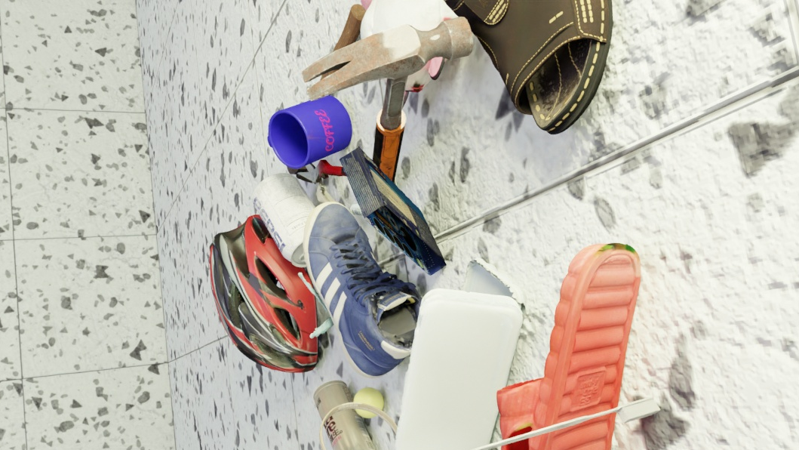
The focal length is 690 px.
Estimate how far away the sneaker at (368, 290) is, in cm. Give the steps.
Opposite edges: (322, 203), (401, 361)
Physical size across the line of sight ≈ 21.0 cm
Size in pixels = √((401 − 322)² + (361 − 203)²) = 177 px
Distance = focal length × physical size / size in pixels = 690 × 21.0 / 177 = 81.9 cm
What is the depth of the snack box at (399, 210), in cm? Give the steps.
Opposite edges: (340, 159), (443, 267)
Physical size across the line of sight ≈ 15.4 cm
Size in pixels = √((443 − 340)² + (267 − 159)²) = 149 px
Distance = focal length × physical size / size in pixels = 690 × 15.4 / 149 = 71.3 cm
